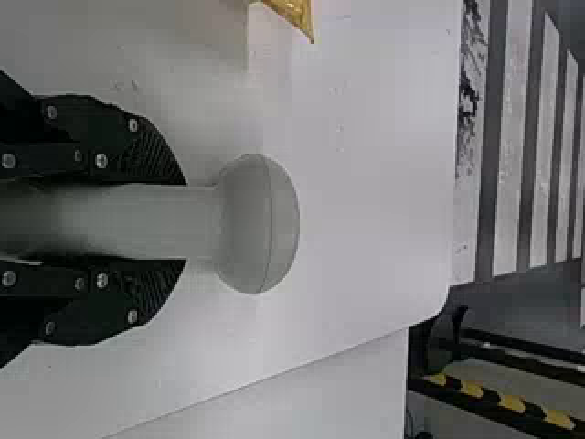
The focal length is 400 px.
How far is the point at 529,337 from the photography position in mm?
3507

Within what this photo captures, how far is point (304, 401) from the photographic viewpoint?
0.357 meters

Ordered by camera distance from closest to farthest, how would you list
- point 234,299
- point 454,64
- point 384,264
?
point 234,299 → point 384,264 → point 454,64

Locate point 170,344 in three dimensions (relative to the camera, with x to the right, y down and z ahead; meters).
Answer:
(-0.067, 0.069, 0.222)

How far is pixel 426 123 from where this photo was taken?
408 millimetres

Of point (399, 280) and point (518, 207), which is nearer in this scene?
point (399, 280)

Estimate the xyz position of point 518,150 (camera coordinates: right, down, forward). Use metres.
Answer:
(1.755, -0.534, 3.009)

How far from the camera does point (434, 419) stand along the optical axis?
6.837 ft

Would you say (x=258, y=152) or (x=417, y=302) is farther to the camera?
(x=417, y=302)

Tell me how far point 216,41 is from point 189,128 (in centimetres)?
5.6

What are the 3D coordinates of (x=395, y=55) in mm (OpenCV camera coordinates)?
(96, -151, 362)

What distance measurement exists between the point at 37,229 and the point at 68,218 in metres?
0.010

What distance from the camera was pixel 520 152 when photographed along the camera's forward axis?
3.035m

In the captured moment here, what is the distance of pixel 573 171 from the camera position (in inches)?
175.69

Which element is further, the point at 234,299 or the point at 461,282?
the point at 461,282

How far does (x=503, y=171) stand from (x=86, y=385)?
3083 mm

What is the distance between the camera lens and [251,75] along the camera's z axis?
250 mm

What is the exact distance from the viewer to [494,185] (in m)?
2.662

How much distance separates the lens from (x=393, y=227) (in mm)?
374

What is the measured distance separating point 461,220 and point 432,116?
2086 mm

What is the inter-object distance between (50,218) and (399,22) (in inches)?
13.43

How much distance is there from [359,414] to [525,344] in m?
2.172

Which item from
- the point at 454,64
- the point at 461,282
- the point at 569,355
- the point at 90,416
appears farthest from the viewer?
the point at 461,282
